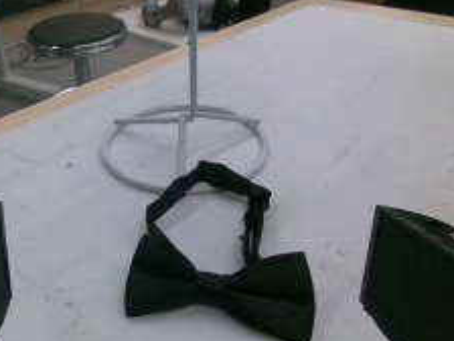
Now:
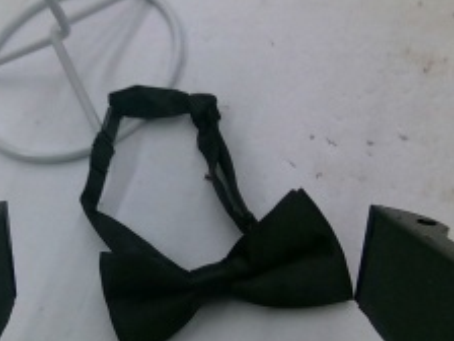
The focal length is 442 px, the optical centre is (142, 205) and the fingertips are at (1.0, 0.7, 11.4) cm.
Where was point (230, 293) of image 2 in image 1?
[222, 297]
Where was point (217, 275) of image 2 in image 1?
[218, 280]
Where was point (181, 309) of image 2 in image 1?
[180, 293]
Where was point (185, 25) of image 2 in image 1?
[271, 153]
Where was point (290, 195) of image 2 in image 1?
[292, 253]
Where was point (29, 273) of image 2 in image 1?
[84, 239]
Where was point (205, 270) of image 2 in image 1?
[211, 275]
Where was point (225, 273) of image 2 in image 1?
[225, 281]
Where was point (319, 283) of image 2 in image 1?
[289, 321]
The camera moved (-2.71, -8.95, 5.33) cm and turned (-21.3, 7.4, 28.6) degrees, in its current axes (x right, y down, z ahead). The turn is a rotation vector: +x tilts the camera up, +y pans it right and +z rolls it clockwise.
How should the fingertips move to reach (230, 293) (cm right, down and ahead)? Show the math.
Match in image 1: (222, 297)
Lens distortion: small
Without the rotation = (222, 297) rotated by (21.3, -7.4, -28.6) degrees = (159, 102)
Shift in y = 102 - 293 = -191 px
Pixels from centre = 102 - 205 = -103 px
Depth = (focal length * move down - pixels from centre * move ahead) / shift = (442 * (-8.95) - (-103) * 5.33) / (-191) = (-3955.9 - (-548.99)) / (-191) = -3406.91 / (-191) = 17.8 cm
Right of the camera = (x - centre x) * depth / focal length = (230 - 142) * 17.8 / 442 = 3.5 cm
Down from the camera = (y - centre y) * depth / focal length = (293 - 205) * 17.8 / 442 = 3.5 cm
From the fingertips = (right, down, depth) - fingertips = (3.5, 3.5, 17.8) - (1.0, 0.7, 11.4) = (2.5, 2.8, 6.4) cm
Between the fingers? no
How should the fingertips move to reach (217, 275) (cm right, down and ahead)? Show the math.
Match in image 1: (218, 280)
Lens distortion: small
Without the rotation = (218, 280) rotated by (21.3, -7.4, -28.6) degrees = (149, 88)
Shift in y = 88 - 275 = -187 px
Pixels from centre = 88 - 205 = -117 px
Depth = (focal length * move down - pixels from centre * move ahead) / shift = (442 * (-8.95) - (-117) * 5.33) / (-187) = (-3955.9 - (-623.61)) / (-187) = -3332.29 / (-187) = 17.8 cm
Right of the camera = (x - centre x) * depth / focal length = (217 - 142) * 17.8 / 442 = 3.0 cm
Down from the camera = (y - centre y) * depth / focal length = (275 - 205) * 17.8 / 442 = 2.8 cm
From the fingertips = (right, down, depth) - fingertips = (3.0, 2.8, 17.8) - (1.0, 0.7, 11.4) = (2.0, 2.1, 6.4) cm
Between the fingers? no
